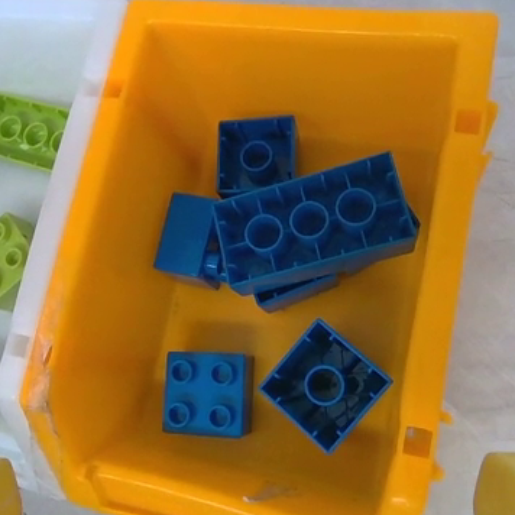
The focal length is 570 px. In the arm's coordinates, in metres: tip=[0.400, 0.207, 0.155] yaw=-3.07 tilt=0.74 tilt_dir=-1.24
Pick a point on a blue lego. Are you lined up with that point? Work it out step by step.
Blue lego: pixel (324, 385)
Going straight down, the gripper lands at: (314, 452)
Gap right in the picture: about 0.004 m
Gap up in the picture: about 0.022 m
Picture right, in the arm's axes = (cos(yaw), sin(yaw)) = (cos(-3.07), sin(-3.07)) = (-0.997, -0.072)
Picture up, in the arm's axes = (-sin(yaw), cos(yaw)) = (0.072, -0.997)
Move = gap right * picture right + gap up * picture up = 0.004 * (-0.997, -0.072) + 0.022 * (0.072, -0.997) = (-0.002, -0.022) m
Goal = tip + move = (0.400, 0.207) + (-0.002, -0.022) = (0.398, 0.185) m
Distance to move = sqrt((-0.002)^2 + (-0.022)^2) = 0.022 m
Lined up (within 0.02 m)? 0.022 >= 0.02, so no
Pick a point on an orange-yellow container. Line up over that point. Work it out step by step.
Orange-yellow container: pixel (369, 81)
Going straight down, the gripper lands at: (314, 452)
Gap right in the picture: about 0.026 m
Gap up in the picture: about 0.122 m
Picture right, in the arm's axes = (cos(yaw), sin(yaw)) = (cos(-3.07), sin(-3.07)) = (-0.997, -0.072)
Picture up, in the arm's axes = (-sin(yaw), cos(yaw)) = (0.072, -0.997)
Move = gap right * picture right + gap up * picture up = 0.026 * (-0.997, -0.072) + 0.122 * (0.072, -0.997) = (-0.017, -0.124) m
Goal = tip + move = (0.400, 0.207) + (-0.017, -0.124) = (0.383, 0.083) m
Distance to move = sqrt((-0.017)^2 + (-0.124)^2) = 0.125 m
Lined up before moving (within 0.02 m)? 0.125 >= 0.02, so no
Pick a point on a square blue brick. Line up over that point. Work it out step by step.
Square blue brick: pixel (258, 148)
Going straight down, the gripper lands at: (314, 452)
Gap right in the picture: about -0.020 m
Gap up in the picture: about 0.117 m
Picture right, in the arm's axes = (cos(yaw), sin(yaw)) = (cos(-3.07), sin(-3.07)) = (-0.997, -0.072)
Picture up, in the arm's axes = (-sin(yaw), cos(yaw)) = (0.072, -0.997)
Move = gap right * picture right + gap up * picture up = -0.020 * (-0.997, -0.072) + 0.117 * (0.072, -0.997) = (0.028, -0.115) m
Goal = tip + move = (0.400, 0.207) + (0.028, -0.115) = (0.428, 0.092) m
Distance to move = sqrt(0.028^2 + (-0.115)^2) = 0.118 m
Lined up before moving (within 0.02 m)? 0.118 >= 0.02, so no
